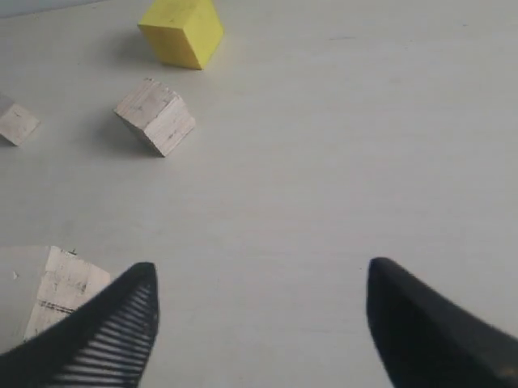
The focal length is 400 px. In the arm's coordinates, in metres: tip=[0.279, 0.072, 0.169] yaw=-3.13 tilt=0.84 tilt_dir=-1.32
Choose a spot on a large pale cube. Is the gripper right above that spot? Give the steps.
Large pale cube: at (56, 283)
Going straight down, the gripper lands at: (323, 339)
Gap right in the picture ≈ -0.184 m
Gap up in the picture ≈ 0.036 m
Picture right, in the arm's axes = (cos(yaw), sin(yaw)) = (cos(-3.13), sin(-3.13)) = (-1.000, -0.012)
Picture up, in the arm's axes = (-sin(yaw), cos(yaw)) = (0.012, -1.000)
Move = gap right · picture right + gap up · picture up = -0.184 · (-1.000, -0.012) + 0.036 · (0.012, -1.000) = (0.184, -0.034) m
Goal = tip + move = (0.279, 0.072) + (0.184, -0.034) = (0.463, 0.038) m
Distance to move = √(0.184² + (-0.034)²) = 0.187 m
Lined up (within 0.02 m)? 0.187 ≥ 0.02, so no
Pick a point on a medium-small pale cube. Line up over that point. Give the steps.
Medium-small pale cube: at (155, 116)
Going straight down, the gripper lands at: (323, 339)
Gap right in the picture ≈ -0.139 m
Gap up in the picture ≈ 0.192 m
Picture right, in the arm's axes = (cos(yaw), sin(yaw)) = (cos(-3.13), sin(-3.13)) = (-1.000, -0.012)
Picture up, in the arm's axes = (-sin(yaw), cos(yaw)) = (0.012, -1.000)
Move = gap right · picture right + gap up · picture up = -0.139 · (-1.000, -0.012) + 0.192 · (0.012, -1.000) = (0.141, -0.190) m
Goal = tip + move = (0.279, 0.072) + (0.141, -0.190) = (0.420, -0.118) m
Distance to move = √(0.141² + (-0.190)²) = 0.237 m
Lined up before the move (within 0.02 m)? 0.237 ≥ 0.02, so no
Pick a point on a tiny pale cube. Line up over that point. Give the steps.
Tiny pale cube: at (14, 121)
Going straight down, the gripper lands at: (323, 339)
Gap right in the picture ≈ -0.333 m
Gap up in the picture ≈ 0.235 m
Picture right, in the arm's axes = (cos(yaw), sin(yaw)) = (cos(-3.13), sin(-3.13)) = (-1.000, -0.012)
Picture up, in the arm's axes = (-sin(yaw), cos(yaw)) = (0.012, -1.000)
Move = gap right · picture right + gap up · picture up = -0.333 · (-1.000, -0.012) + 0.235 · (0.012, -1.000) = (0.336, -0.231) m
Goal = tip + move = (0.279, 0.072) + (0.336, -0.231) = (0.615, -0.159) m
Distance to move = √(0.336² + (-0.231)²) = 0.408 m
Lined up before the move (within 0.02 m)? 0.408 ≥ 0.02, so no
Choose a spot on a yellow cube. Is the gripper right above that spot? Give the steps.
Yellow cube: at (182, 31)
Going straight down, the gripper lands at: (323, 339)
Gap right in the picture ≈ -0.122 m
Gap up in the picture ≈ 0.294 m
Picture right, in the arm's axes = (cos(yaw), sin(yaw)) = (cos(-3.13), sin(-3.13)) = (-1.000, -0.012)
Picture up, in the arm's axes = (-sin(yaw), cos(yaw)) = (0.012, -1.000)
Move = gap right · picture right + gap up · picture up = -0.122 · (-1.000, -0.012) + 0.294 · (0.012, -1.000) = (0.126, -0.293) m
Goal = tip + move = (0.279, 0.072) + (0.126, -0.293) = (0.405, -0.221) m
Distance to move = √(0.126² + (-0.293)²) = 0.319 m
Lined up (within 0.02 m)? 0.319 ≥ 0.02, so no
